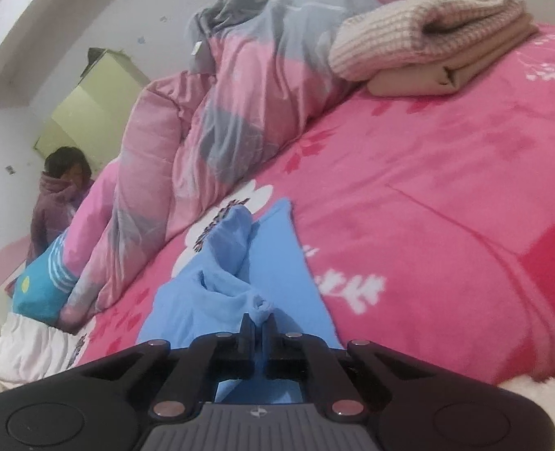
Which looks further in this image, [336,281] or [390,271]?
[336,281]

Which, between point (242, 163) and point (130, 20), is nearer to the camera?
point (242, 163)

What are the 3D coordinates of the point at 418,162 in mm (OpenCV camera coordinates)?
(122, -55, 242)

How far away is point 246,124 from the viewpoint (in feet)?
1.816

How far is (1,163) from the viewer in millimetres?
1502

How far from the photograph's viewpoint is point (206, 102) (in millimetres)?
688

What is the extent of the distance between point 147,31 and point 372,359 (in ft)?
9.296

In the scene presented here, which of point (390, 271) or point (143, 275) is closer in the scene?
point (390, 271)

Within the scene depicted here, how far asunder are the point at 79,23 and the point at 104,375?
312.2cm

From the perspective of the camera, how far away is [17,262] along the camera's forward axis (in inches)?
48.56

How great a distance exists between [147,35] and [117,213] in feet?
7.397

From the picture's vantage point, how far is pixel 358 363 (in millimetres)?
77

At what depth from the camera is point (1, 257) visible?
45.66 inches

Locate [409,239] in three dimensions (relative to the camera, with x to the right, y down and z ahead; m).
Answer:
(0.083, 0.008, 0.183)

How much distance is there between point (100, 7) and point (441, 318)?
310.2cm

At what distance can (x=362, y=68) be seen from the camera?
41.5 centimetres

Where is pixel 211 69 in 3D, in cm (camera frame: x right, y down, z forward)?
(-15.3, -38.3, 66.8)

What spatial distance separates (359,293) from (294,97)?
0.477 m

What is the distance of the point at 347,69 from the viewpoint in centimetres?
45.4

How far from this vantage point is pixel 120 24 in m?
1.983

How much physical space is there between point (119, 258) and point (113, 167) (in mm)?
296

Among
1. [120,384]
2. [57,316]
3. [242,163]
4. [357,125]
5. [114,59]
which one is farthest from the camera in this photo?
[114,59]

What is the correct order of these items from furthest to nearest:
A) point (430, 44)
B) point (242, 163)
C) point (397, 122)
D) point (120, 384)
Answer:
1. point (242, 163)
2. point (397, 122)
3. point (430, 44)
4. point (120, 384)
